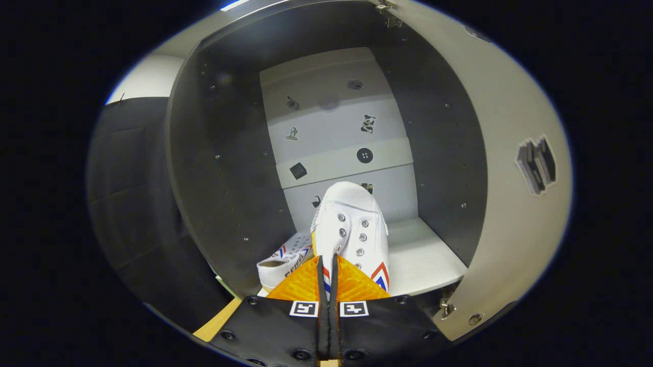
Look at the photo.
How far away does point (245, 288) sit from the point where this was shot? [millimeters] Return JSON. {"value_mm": 191}
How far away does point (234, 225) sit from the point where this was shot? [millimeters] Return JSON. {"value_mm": 223}
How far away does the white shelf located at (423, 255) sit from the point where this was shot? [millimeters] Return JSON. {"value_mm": 241}
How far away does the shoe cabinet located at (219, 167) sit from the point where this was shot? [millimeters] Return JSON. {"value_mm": 215}
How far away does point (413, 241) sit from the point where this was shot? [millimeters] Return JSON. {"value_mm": 294}
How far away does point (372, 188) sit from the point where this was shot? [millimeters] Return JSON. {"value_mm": 391}
